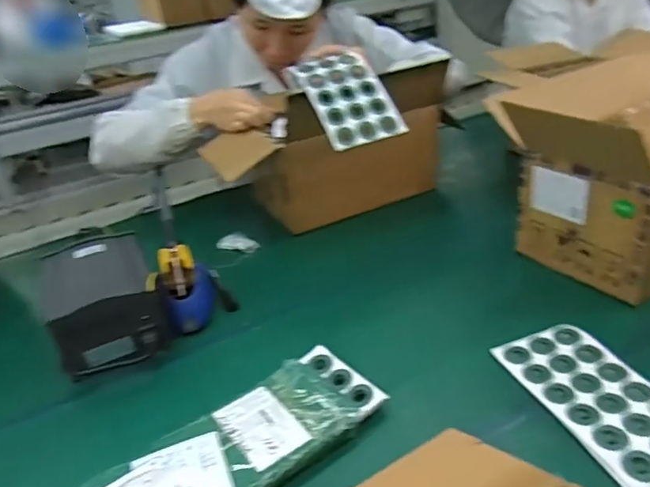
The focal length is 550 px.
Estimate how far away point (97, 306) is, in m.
0.68
